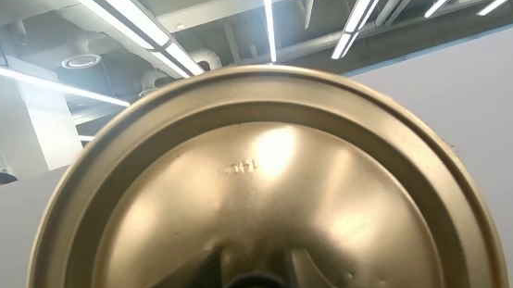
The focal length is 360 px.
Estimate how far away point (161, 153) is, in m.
0.15
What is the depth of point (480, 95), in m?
0.48
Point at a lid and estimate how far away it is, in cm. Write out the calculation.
Location: (258, 161)
Opposite edges: (58, 188), (502, 255)
Size in the image = sqrt((502 - 58)^2 + (255 - 188)^2) = 449 px
Actual size: about 17.6 cm
Depth = focal length * actual size / size in the image = 360 * 17.6 / 449 = 14.1 cm
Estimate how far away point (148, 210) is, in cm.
14.3
